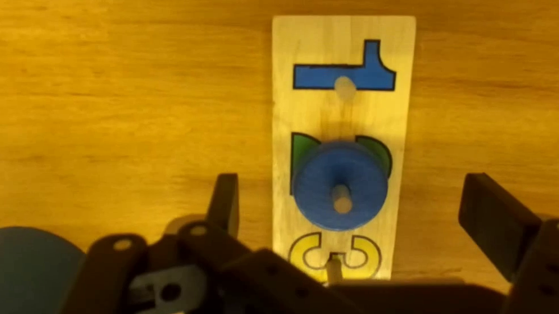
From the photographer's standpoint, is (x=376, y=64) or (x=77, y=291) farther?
(x=376, y=64)

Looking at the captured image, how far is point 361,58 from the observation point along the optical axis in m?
0.166

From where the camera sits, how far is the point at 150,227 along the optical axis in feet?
0.655

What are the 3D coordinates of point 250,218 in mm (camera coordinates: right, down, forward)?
(-14, 29, 196)

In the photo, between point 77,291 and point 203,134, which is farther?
point 203,134

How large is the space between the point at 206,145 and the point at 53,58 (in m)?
0.073

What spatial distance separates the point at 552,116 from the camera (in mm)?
174

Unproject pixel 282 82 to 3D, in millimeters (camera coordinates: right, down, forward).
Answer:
(1, -31, 171)

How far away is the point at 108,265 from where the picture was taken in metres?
0.098

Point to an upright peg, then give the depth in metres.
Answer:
(342, 200), 0.168 metres

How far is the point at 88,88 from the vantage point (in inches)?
6.95

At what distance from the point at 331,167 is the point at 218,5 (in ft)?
0.259

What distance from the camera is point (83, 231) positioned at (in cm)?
20.2

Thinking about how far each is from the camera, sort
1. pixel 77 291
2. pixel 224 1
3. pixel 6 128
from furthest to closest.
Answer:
pixel 6 128, pixel 224 1, pixel 77 291

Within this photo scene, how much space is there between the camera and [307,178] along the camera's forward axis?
0.172 meters

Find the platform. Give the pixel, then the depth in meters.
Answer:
[305,112], 0.175 meters

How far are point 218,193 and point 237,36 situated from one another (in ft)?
0.222

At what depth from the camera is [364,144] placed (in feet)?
0.583
